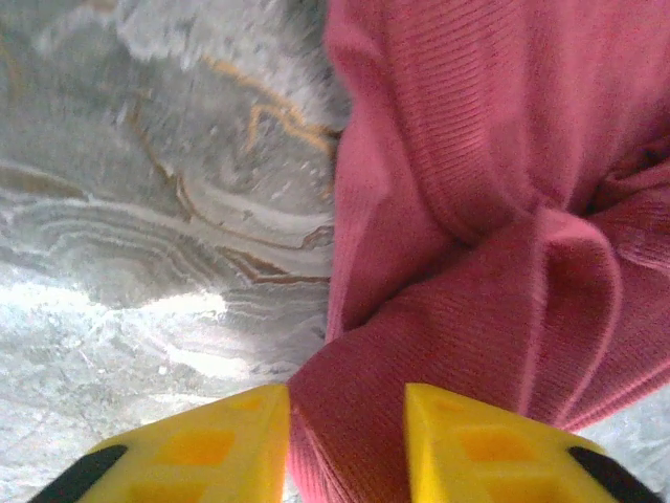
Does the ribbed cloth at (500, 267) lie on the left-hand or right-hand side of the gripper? The ribbed cloth at (500, 267)? right.
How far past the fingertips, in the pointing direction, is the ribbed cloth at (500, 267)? 1.1 inches from the fingertips.
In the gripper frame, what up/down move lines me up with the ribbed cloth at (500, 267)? You'd move 0.8 inches up.
